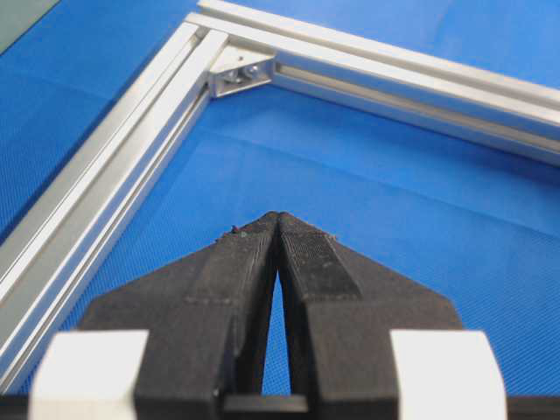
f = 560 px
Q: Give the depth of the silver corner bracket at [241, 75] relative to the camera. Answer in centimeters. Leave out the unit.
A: 32.6
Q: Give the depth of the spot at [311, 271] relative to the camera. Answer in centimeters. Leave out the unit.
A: 9.5
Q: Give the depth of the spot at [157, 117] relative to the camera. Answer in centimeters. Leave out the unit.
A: 28.4
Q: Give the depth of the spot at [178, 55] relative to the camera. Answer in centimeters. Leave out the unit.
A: 31.9
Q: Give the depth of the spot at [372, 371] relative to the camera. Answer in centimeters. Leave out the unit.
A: 6.4
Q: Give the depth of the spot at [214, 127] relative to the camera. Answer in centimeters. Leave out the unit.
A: 31.4
